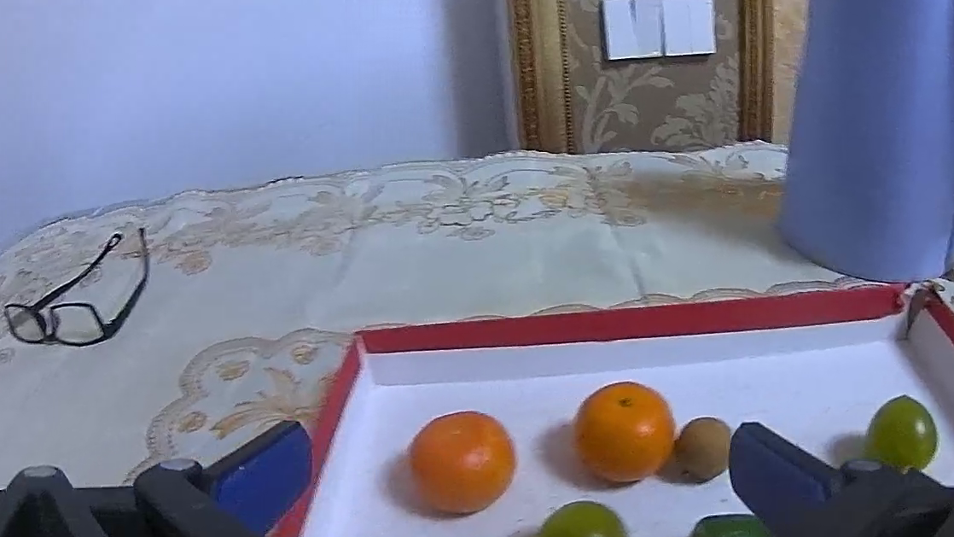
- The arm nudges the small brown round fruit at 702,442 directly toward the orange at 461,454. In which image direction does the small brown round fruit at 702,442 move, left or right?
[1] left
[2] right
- 1
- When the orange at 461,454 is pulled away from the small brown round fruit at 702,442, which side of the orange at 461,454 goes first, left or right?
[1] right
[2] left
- 2
